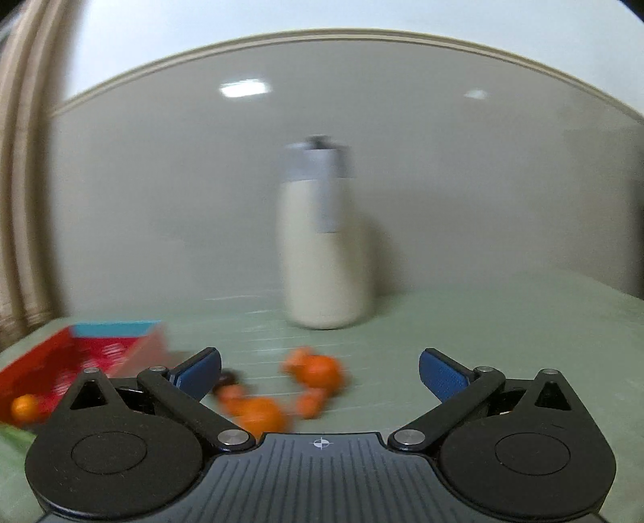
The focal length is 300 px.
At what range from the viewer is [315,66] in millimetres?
479

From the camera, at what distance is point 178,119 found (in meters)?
0.492

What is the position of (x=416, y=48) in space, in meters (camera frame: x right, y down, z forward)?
(0.200, -0.479, 0.470)

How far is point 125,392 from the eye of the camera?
0.246 ft

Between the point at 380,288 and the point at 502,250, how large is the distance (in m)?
0.286

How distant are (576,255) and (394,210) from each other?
530 mm

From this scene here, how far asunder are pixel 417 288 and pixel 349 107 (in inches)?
14.75

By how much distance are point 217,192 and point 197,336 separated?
0.266m

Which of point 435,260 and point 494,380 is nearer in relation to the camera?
point 494,380

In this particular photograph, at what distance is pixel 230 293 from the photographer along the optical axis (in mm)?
566

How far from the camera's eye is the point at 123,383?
79 mm

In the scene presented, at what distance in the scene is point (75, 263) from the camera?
0.544 meters

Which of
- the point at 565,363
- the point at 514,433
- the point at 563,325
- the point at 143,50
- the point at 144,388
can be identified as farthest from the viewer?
the point at 143,50

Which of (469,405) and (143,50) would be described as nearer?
(469,405)

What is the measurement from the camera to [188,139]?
1.647ft

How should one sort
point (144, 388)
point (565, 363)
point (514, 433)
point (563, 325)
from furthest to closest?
point (563, 325) > point (565, 363) > point (144, 388) > point (514, 433)

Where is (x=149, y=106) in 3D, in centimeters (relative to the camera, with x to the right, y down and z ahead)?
(-35.7, -35.8, 48.1)

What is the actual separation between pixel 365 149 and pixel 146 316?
1.765 feet

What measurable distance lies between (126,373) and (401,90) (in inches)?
24.66

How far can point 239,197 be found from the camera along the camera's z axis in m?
0.529

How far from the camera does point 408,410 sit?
23.5 cm

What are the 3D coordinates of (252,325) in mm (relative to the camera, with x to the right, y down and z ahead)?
(-108, 76, 467)

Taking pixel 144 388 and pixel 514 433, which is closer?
pixel 514 433
